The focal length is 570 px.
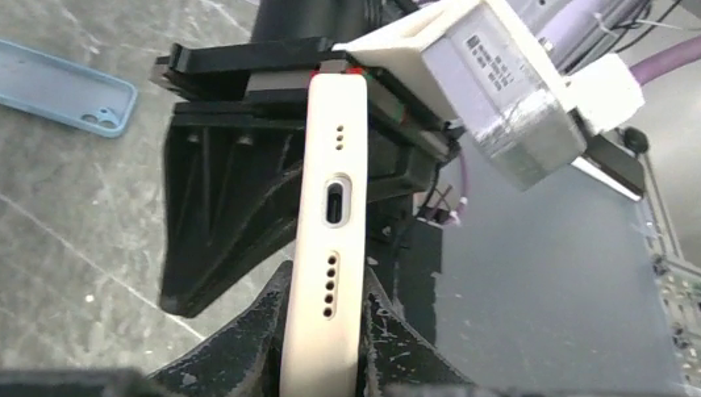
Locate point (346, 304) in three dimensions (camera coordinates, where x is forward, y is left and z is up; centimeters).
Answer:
(9.3, 0.1, -1.7)

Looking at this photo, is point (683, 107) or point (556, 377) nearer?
point (556, 377)

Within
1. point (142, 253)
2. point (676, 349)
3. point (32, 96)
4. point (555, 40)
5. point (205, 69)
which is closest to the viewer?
point (205, 69)

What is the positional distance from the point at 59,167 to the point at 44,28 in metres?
0.189

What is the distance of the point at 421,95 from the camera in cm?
19.6

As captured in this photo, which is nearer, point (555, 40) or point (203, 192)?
point (203, 192)

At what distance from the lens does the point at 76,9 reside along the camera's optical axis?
661 millimetres

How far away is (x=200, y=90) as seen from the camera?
223 mm

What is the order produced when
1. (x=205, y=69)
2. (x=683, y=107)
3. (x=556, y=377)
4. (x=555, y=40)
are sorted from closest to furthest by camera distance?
1. (x=205, y=69)
2. (x=556, y=377)
3. (x=555, y=40)
4. (x=683, y=107)

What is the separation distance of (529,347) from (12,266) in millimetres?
541

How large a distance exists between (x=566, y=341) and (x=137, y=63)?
0.610 meters

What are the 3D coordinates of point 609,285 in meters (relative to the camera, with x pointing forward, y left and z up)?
(0.789, -0.364, -0.123)

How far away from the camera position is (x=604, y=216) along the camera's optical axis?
879mm

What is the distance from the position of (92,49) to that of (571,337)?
0.663 meters

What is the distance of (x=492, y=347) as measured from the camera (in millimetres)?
637

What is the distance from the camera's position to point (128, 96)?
61.7cm

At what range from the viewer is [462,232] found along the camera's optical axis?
72.2 cm

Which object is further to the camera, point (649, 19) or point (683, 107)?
point (683, 107)

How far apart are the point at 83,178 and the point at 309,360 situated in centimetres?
52.5

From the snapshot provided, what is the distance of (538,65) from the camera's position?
0.489 ft

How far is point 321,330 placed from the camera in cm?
9.5

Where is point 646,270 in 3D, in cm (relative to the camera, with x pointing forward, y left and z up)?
(84.9, -44.8, -10.9)

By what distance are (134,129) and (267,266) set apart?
0.205m
